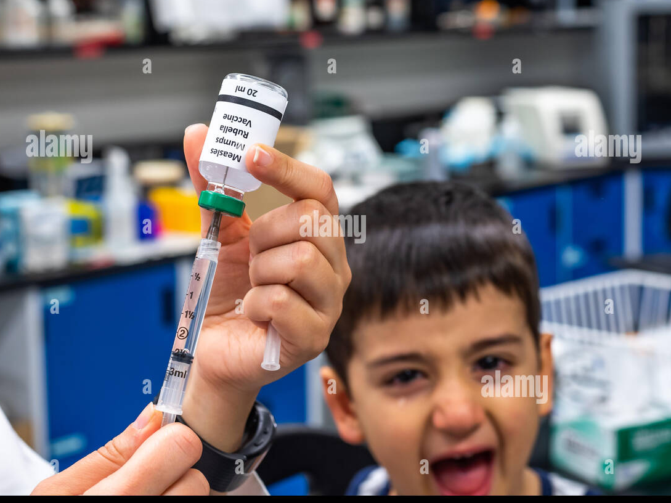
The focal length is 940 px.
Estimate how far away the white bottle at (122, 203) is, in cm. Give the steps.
Edges: (117, 147), (120, 248)
Actual size ≈ 24.2 cm
Size in pixels = √((120 − 117)² + (248 − 147)²) = 101 px
Distance from the camera = focal length × actual size / size in pixels = 940 × 24.2 / 101 = 225.2 cm
